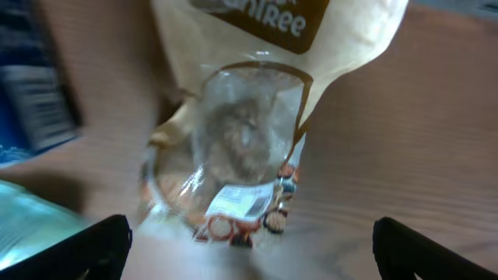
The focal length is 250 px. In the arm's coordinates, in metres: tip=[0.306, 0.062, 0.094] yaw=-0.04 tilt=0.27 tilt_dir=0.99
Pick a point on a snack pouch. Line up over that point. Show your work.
Snack pouch: at (247, 140)
Spot straight below the gripper: (233, 168)
Offset right in the picture: about 0.010 m
Offset up in the picture: about 0.015 m
Picture right, in the arm's axes = (cos(yaw), sin(yaw)) = (cos(-0.04), sin(-0.04)) = (0.999, -0.040)
Picture up, in the arm's axes = (-sin(yaw), cos(yaw)) = (0.040, 0.999)
Move = offset right * picture right + offset up * picture up = 0.010 * (0.999, -0.040) + 0.015 * (0.040, 0.999) = (0.011, 0.015) m
Goal = tip + move = (0.306, 0.062) + (0.011, 0.015) = (0.317, 0.077) m
Length of the move = sqrt(0.011^2 + 0.015^2) = 0.019 m
Lined up already (within 0.02 m)? 0.019 < 0.02, so yes
